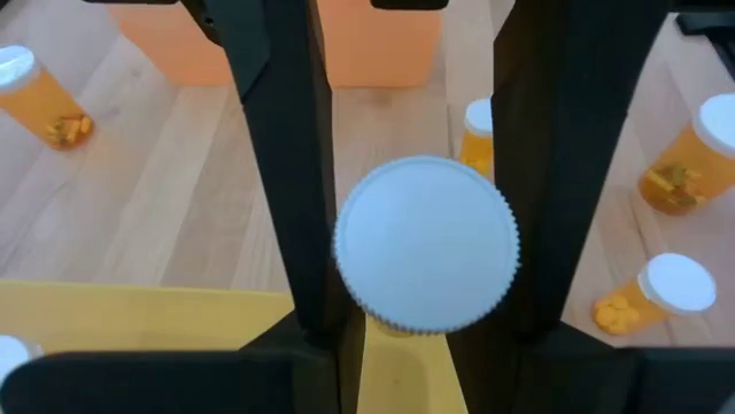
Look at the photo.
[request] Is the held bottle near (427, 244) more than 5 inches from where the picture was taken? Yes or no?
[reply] No.
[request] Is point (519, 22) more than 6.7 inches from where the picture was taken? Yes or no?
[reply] No.
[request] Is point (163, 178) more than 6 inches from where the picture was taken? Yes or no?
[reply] Yes.
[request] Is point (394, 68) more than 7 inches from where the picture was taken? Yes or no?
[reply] Yes.
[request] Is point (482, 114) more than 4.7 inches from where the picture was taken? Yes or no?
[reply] Yes.
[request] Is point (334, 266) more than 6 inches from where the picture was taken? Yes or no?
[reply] No.
